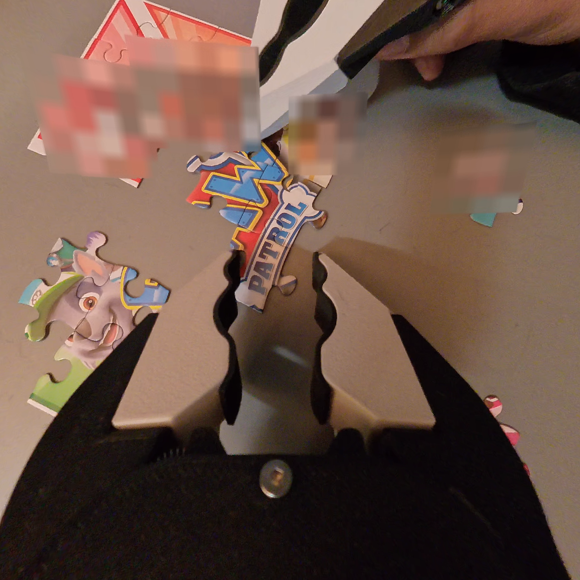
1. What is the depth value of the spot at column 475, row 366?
Maybe 151 mm.
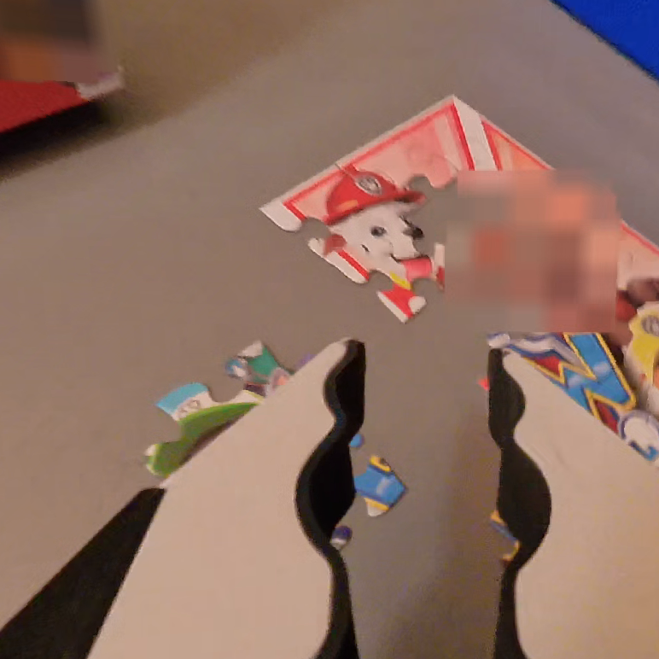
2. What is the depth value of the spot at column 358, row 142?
Maybe 292 mm.
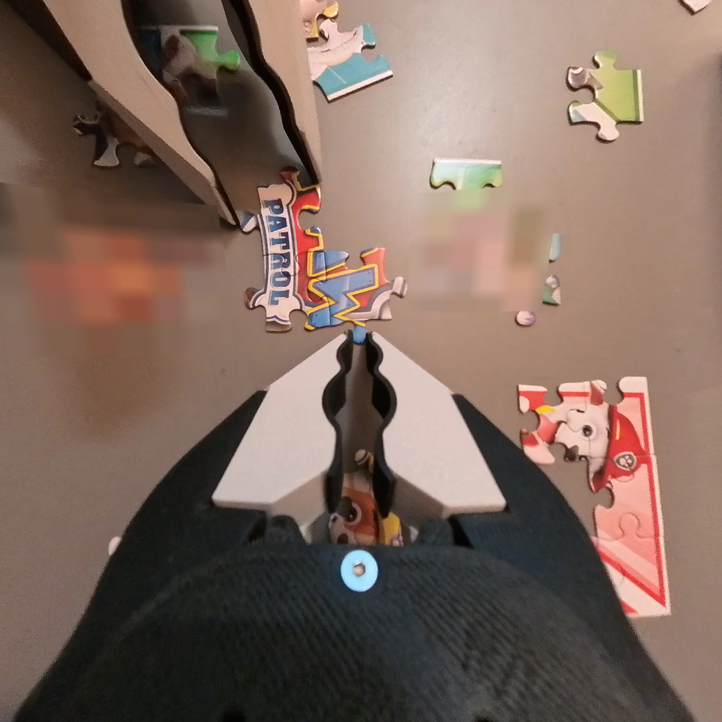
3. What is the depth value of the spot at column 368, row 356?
Maybe 135 mm.
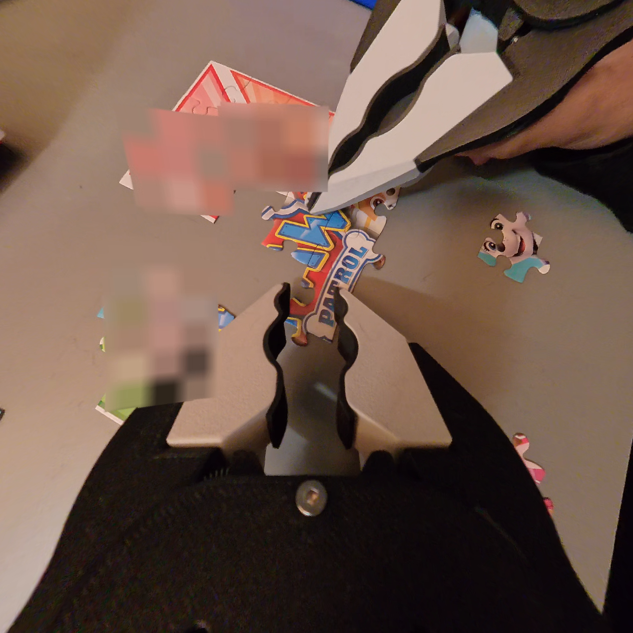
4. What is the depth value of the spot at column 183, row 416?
Maybe 69 mm.
